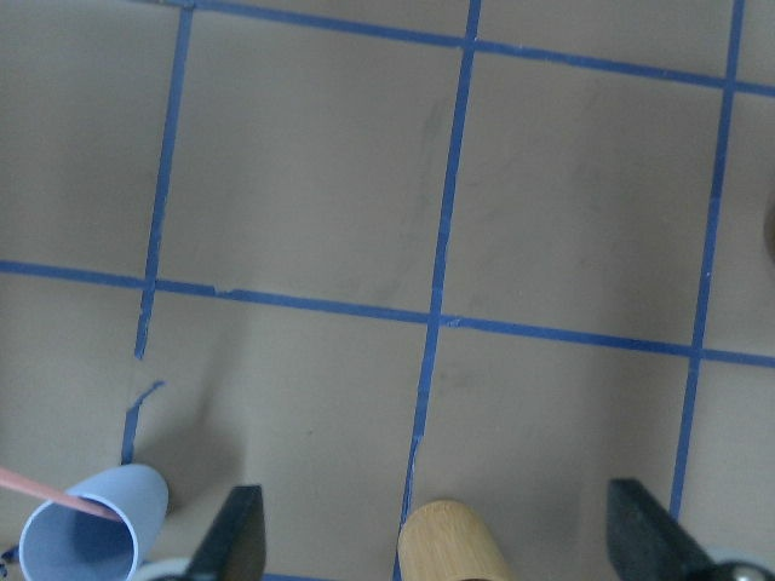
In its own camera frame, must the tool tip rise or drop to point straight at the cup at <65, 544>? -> down
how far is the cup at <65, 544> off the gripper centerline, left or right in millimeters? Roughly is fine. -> 255 left
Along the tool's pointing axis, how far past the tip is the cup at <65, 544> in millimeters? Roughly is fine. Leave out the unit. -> 242
